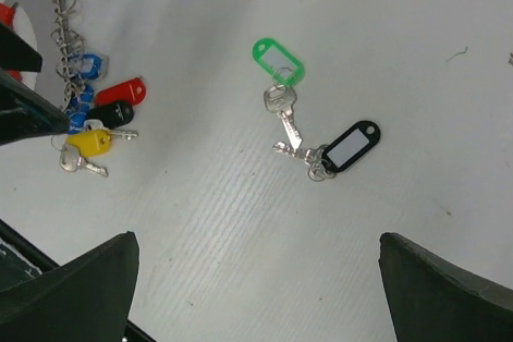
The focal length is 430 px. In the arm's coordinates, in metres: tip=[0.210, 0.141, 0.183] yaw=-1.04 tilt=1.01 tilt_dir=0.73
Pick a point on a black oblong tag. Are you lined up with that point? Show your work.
Black oblong tag: pixel (358, 139)
Where the gripper would land if lowered vertically: (327, 236)
Error right in the picture ≈ 0.024 m
Error up in the picture ≈ 0.071 m
Picture right, in the arm's axes = (cos(yaw), sin(yaw)) = (cos(-1.04), sin(-1.04)) = (0.506, -0.862)
Picture up, in the arm's axes = (-sin(yaw), cos(yaw)) = (0.862, 0.506)
Move = error right × picture right + error up × picture up = 0.024 × (0.506, -0.862) + 0.071 × (0.862, 0.506) = (0.073, 0.015) m
Target = tip + move = (0.210, 0.141) + (0.073, 0.015) = (0.283, 0.156) m
Distance to move = √(0.073² + 0.015²) = 0.075 m
Lined up (within 0.02 m)? 0.075 ≥ 0.02, so no
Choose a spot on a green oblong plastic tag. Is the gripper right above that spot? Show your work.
Green oblong plastic tag: pixel (271, 56)
Where the gripper would land if lowered vertically: (327, 236)
Error right in the picture ≈ -0.042 m
Error up in the picture ≈ 0.142 m
Picture right, in the arm's axes = (cos(yaw), sin(yaw)) = (cos(-1.04), sin(-1.04)) = (0.506, -0.862)
Picture up, in the arm's axes = (-sin(yaw), cos(yaw)) = (0.862, 0.506)
Move = error right × picture right + error up × picture up = -0.042 × (0.506, -0.862) + 0.142 × (0.862, 0.506) = (0.101, 0.108) m
Target = tip + move = (0.210, 0.141) + (0.101, 0.108) = (0.311, 0.249) m
Distance to move = √(0.101² + 0.108²) = 0.148 m
Lined up (within 0.02 m)? 0.148 ≥ 0.02, so no
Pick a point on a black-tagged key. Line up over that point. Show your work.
Black-tagged key: pixel (117, 114)
Where the gripper would land if lowered vertically: (327, 236)
Error right in the picture ≈ -0.179 m
Error up in the picture ≈ 0.104 m
Picture right, in the arm's axes = (cos(yaw), sin(yaw)) = (cos(-1.04), sin(-1.04)) = (0.506, -0.862)
Picture up, in the arm's axes = (-sin(yaw), cos(yaw)) = (0.862, 0.506)
Move = error right × picture right + error up × picture up = -0.179 × (0.506, -0.862) + 0.104 × (0.862, 0.506) = (-0.001, 0.207) m
Target = tip + move = (0.210, 0.141) + (-0.001, 0.207) = (0.209, 0.348) m
Distance to move = √((-0.001)² + 0.207²) = 0.207 m
Lined up before the move (within 0.02 m)? 0.207 ≥ 0.02, so no
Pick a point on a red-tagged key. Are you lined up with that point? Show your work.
Red-tagged key: pixel (131, 90)
Where the gripper would land if lowered vertically: (327, 236)
Error right in the picture ≈ -0.167 m
Error up in the picture ≈ 0.125 m
Picture right, in the arm's axes = (cos(yaw), sin(yaw)) = (cos(-1.04), sin(-1.04)) = (0.506, -0.862)
Picture up, in the arm's axes = (-sin(yaw), cos(yaw)) = (0.862, 0.506)
Move = error right × picture right + error up × picture up = -0.167 × (0.506, -0.862) + 0.125 × (0.862, 0.506) = (0.023, 0.207) m
Target = tip + move = (0.210, 0.141) + (0.023, 0.207) = (0.233, 0.348) m
Distance to move = √(0.023² + 0.207²) = 0.208 m
Lined up (within 0.02 m)? 0.208 ≥ 0.02, so no
